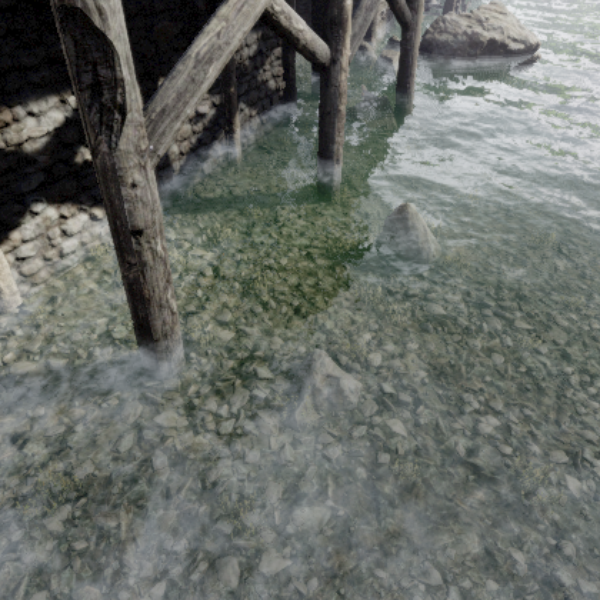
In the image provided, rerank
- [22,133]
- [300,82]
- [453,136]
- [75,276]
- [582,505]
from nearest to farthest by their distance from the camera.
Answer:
[582,505] < [22,133] < [75,276] < [453,136] < [300,82]

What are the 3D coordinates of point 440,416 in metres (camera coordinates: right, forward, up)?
(1.52, 4.88, -1.25)

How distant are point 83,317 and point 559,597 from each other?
552 centimetres

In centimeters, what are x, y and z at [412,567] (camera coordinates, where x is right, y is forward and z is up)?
(91, 369, -218)

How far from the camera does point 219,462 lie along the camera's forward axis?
4312 millimetres

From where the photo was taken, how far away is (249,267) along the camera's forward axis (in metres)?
6.60

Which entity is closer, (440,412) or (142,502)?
(142,502)

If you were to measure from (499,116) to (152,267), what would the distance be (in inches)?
438

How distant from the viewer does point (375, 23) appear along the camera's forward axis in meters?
14.7

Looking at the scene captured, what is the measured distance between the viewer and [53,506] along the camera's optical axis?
151 inches

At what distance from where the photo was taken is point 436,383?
5.22 m

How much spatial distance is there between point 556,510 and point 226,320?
4011 mm

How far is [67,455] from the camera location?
425 cm

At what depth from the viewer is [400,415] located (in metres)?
4.86

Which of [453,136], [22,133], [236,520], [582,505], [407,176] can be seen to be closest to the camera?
[236,520]

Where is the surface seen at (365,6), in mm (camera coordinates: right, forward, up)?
(1070, 7457, 4791)

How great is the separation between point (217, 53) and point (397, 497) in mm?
4414

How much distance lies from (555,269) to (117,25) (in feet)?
22.1

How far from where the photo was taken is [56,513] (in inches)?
148

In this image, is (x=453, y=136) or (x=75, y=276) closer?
(x=75, y=276)

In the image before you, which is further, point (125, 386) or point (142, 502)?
point (125, 386)

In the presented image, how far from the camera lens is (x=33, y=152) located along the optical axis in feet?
17.3

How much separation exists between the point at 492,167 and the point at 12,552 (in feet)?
33.1
